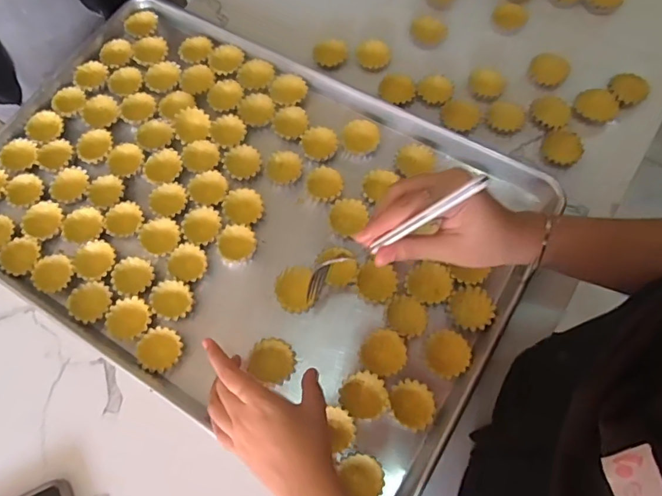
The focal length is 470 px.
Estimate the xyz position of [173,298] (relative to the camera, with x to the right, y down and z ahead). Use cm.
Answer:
(-16.5, 5.3, 47.9)

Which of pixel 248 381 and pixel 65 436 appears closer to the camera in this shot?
pixel 248 381

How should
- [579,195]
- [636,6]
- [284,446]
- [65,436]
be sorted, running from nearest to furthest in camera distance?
[284,446] < [65,436] < [579,195] < [636,6]

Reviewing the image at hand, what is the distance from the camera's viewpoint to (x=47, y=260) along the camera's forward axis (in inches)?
19.35

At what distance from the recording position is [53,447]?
43.5cm

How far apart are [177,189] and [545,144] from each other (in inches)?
16.23

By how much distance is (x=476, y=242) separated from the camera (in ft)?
1.113

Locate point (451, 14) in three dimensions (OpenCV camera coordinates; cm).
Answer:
(15.4, -30.4, 62.7)

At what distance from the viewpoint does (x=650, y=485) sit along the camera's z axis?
0.554 ft

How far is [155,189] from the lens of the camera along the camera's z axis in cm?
52.3

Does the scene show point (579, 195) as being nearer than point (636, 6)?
Yes

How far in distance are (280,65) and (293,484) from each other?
1.525 feet

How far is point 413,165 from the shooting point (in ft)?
1.790

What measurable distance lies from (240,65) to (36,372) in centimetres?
42.2

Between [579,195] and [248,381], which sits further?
[579,195]

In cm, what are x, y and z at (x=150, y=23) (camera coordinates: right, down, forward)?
(-24.4, -30.1, 62.0)

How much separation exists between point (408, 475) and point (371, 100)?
1.311 ft

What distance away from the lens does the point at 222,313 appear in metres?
0.486

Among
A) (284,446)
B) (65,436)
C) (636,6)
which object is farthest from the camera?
(636,6)

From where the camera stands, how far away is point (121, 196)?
0.521m

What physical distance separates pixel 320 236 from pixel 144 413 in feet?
0.853

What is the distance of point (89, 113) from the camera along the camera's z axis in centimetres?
56.4

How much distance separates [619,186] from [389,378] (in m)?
0.319
